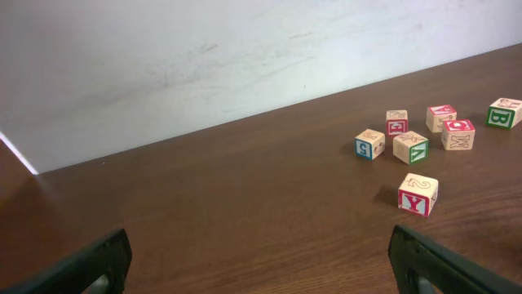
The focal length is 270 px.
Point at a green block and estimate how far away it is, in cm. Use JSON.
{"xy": [419, 149], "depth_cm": 34.7}
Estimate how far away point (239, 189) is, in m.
0.402
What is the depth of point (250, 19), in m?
0.532
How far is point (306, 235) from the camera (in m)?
0.299
